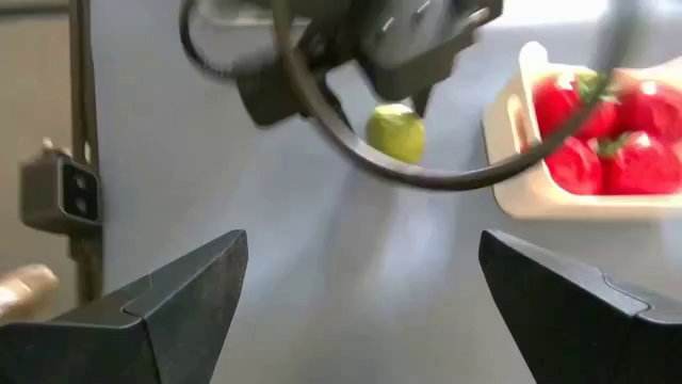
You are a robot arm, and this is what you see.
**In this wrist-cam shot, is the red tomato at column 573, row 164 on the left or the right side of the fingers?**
right

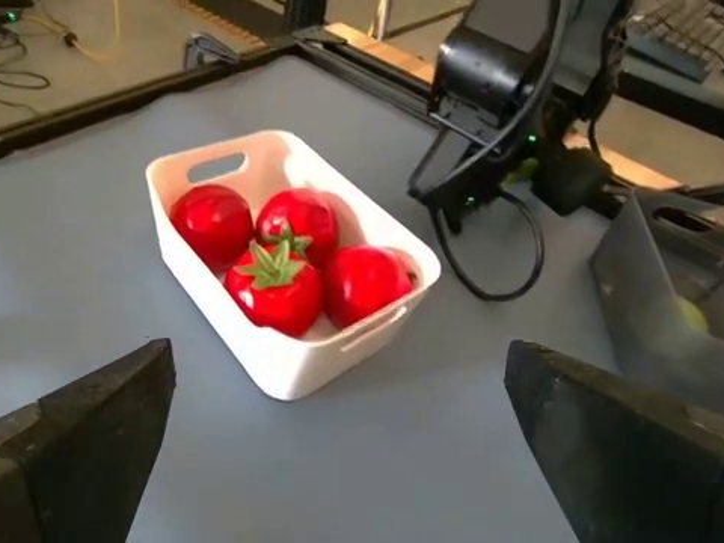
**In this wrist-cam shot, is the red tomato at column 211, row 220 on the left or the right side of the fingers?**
left

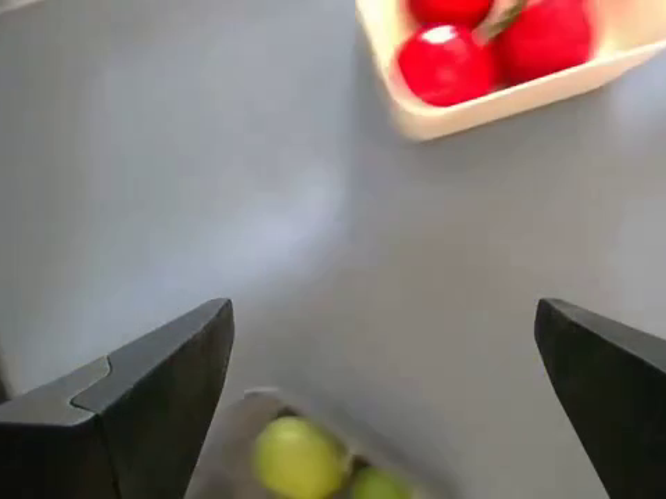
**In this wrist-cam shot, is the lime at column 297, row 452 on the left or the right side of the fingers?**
left

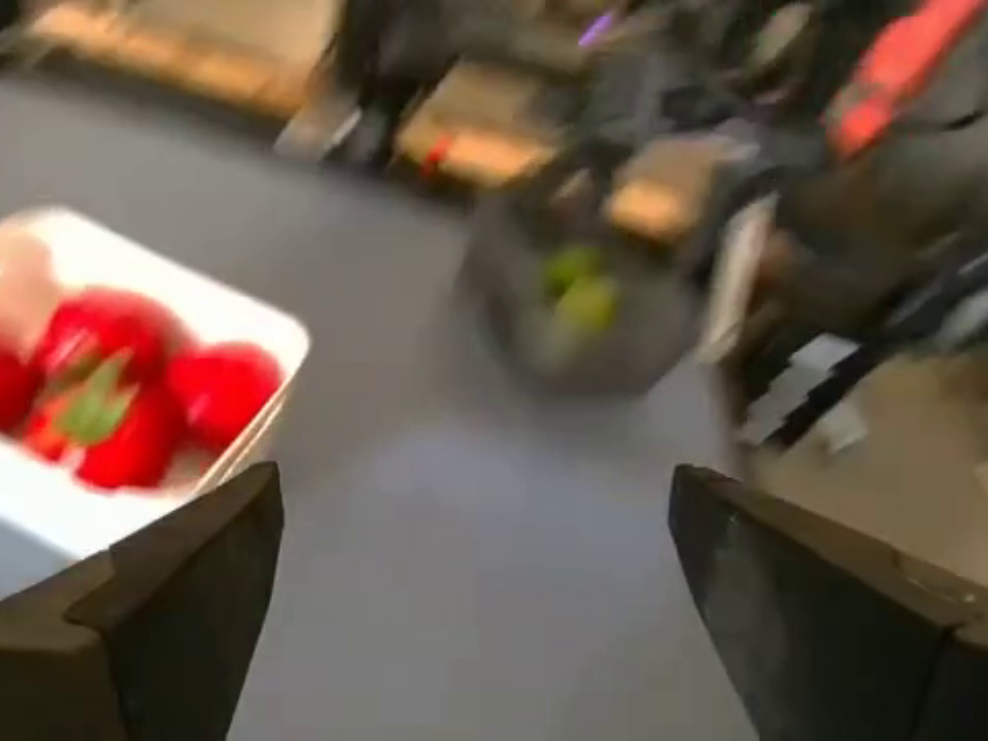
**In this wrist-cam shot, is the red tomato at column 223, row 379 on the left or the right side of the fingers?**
left

